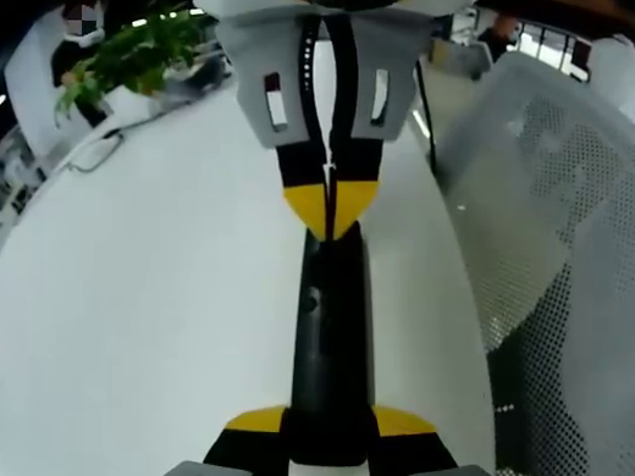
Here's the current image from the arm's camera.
### distance from camera to pixel (x=410, y=270) (centimeters)? Digits only.
16.7

### Okay, pixel (x=204, y=99) versus pixel (x=220, y=206): which one's closer to the camera?
pixel (x=220, y=206)

### closer one? pixel (x=225, y=93) / pixel (x=202, y=223)
pixel (x=202, y=223)

### Can you tell how far pixel (x=393, y=259) is from the camera (centimeters)? Digits only.
17.3

### quick q: pixel (x=312, y=256) under 7 centimeters from the cam?
no

